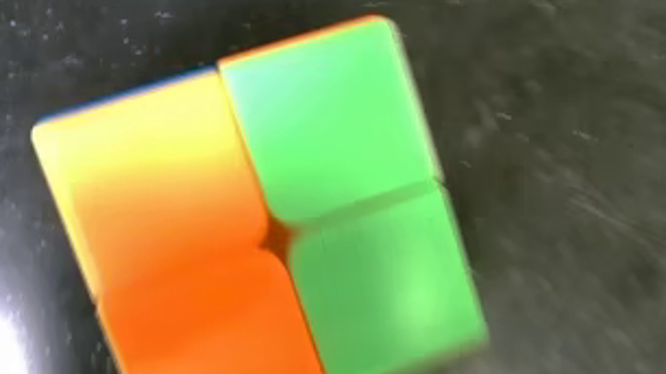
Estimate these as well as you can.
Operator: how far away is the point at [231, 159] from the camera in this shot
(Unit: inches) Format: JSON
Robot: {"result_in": 4.6}
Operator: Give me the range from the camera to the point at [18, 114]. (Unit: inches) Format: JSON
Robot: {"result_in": 5.5}
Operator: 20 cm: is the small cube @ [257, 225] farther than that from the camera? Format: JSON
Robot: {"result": false}
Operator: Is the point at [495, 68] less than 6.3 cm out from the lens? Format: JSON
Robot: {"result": false}
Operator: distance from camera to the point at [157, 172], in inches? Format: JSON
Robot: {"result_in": 4.5}
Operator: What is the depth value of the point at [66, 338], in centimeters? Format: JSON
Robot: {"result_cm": 14.4}
